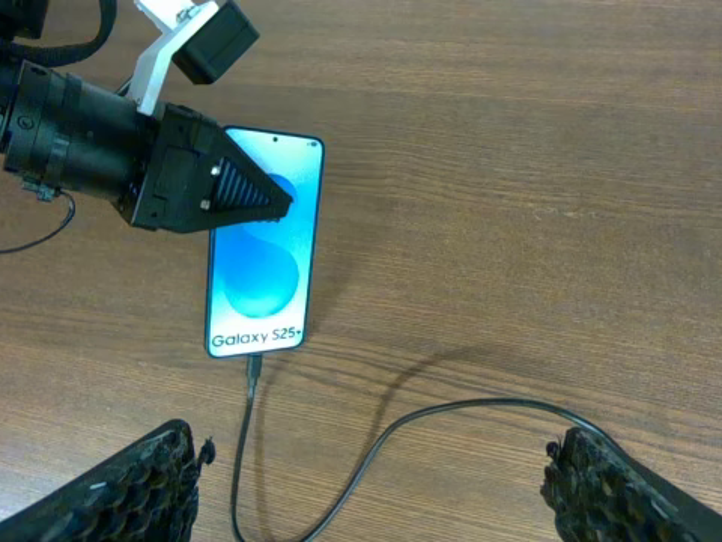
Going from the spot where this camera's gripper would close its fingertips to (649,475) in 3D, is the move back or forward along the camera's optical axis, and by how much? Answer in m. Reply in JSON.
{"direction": "back", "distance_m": 0.024}

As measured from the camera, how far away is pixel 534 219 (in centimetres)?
38.6

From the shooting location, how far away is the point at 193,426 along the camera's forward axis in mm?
380

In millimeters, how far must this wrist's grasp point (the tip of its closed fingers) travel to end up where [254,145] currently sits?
241

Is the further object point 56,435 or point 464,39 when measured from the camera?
point 464,39

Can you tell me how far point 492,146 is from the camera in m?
0.414

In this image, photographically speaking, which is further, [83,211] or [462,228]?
[83,211]

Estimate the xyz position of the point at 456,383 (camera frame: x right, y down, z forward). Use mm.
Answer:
(70, 82, 356)

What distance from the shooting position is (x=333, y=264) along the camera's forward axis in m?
0.404

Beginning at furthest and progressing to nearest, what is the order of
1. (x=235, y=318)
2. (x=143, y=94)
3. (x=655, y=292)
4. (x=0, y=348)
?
(x=0, y=348)
(x=655, y=292)
(x=235, y=318)
(x=143, y=94)

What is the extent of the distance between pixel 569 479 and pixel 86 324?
0.434 meters

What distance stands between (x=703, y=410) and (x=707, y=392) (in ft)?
0.043

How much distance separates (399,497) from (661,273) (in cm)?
25.2

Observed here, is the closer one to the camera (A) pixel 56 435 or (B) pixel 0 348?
(A) pixel 56 435

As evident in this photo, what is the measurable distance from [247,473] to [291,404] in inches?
2.28

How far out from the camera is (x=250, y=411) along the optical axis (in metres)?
0.376

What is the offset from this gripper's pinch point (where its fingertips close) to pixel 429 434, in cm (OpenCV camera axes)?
(4.5, 8.2, 25.3)

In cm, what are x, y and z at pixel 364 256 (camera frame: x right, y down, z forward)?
(0.3, -1.2, 40.1)

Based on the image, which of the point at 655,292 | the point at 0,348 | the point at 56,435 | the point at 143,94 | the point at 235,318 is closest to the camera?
the point at 143,94

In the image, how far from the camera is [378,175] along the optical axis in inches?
16.69

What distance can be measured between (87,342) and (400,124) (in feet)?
1.079

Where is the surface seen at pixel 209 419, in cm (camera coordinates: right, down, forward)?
(-11.6, 11.4, 38.0)

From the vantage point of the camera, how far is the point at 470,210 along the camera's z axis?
0.399 meters

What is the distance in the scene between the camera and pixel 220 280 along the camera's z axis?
0.319 m

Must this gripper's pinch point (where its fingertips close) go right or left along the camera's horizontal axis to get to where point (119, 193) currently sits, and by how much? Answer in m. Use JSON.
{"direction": "left", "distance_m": 0.132}

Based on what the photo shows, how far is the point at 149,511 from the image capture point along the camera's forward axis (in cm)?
8.1

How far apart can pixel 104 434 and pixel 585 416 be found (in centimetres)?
36.4
